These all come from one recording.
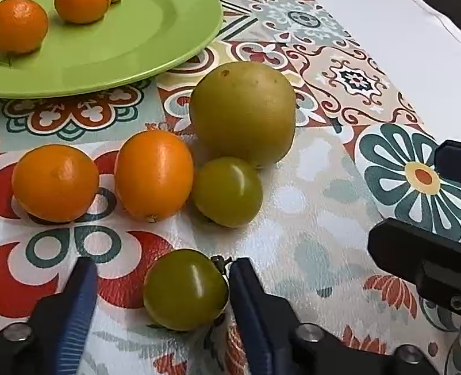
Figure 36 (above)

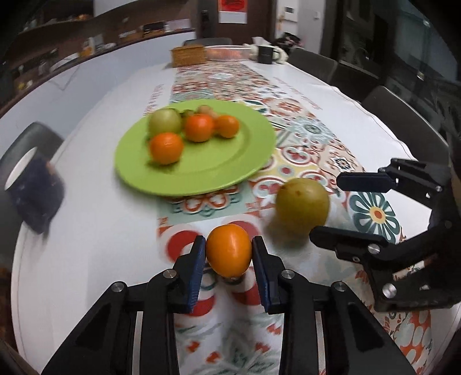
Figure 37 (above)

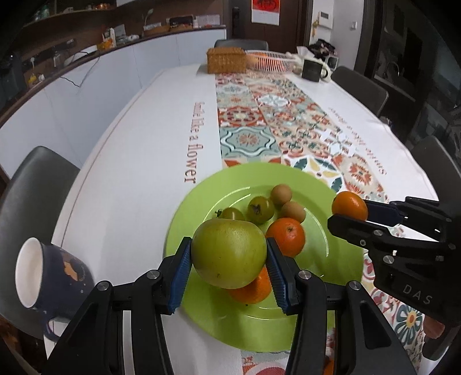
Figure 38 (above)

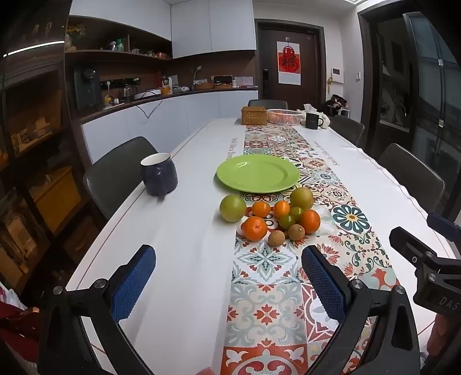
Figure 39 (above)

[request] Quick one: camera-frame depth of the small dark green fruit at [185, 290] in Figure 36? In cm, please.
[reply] 10.7 cm
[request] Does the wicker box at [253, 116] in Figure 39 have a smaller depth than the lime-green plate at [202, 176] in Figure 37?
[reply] No
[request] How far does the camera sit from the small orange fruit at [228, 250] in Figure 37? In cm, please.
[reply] 10.9 cm
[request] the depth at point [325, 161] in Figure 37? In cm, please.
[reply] 21.4 cm
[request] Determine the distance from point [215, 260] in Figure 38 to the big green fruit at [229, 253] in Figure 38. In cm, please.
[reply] 0.8 cm
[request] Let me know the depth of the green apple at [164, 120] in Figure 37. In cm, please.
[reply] 20.3 cm
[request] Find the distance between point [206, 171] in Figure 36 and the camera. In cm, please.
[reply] 13.7 cm
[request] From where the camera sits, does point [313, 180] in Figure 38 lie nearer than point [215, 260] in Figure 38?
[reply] No
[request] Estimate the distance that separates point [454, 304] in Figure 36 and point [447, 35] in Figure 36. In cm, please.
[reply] 47.3 cm
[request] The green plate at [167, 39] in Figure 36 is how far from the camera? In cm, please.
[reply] 20.3 cm
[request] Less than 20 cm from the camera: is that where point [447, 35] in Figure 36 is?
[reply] No
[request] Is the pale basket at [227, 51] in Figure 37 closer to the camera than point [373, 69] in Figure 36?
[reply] No
